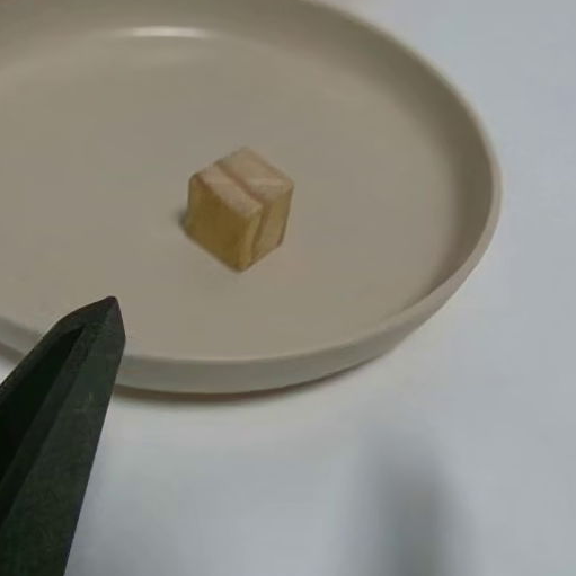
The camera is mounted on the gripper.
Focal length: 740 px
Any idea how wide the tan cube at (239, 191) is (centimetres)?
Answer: Maybe 3.7 cm.
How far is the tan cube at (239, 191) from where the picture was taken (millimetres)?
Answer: About 235 mm.
